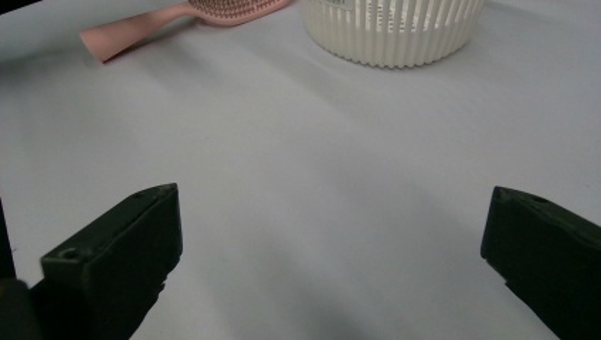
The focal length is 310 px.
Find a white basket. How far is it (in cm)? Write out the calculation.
Location: (366, 34)
Edges: (311, 34), (471, 34)
Size in pixels = 471 - 311 = 160 px
Actual size ≈ 12.4 cm
Distance from the camera = focal length × actual size / size in pixels = 310 × 12.4 / 160 = 24.0 cm
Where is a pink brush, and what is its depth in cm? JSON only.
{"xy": [109, 38], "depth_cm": 29.2}
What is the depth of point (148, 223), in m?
0.07
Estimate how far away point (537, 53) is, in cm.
22.6
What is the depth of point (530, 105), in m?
0.20
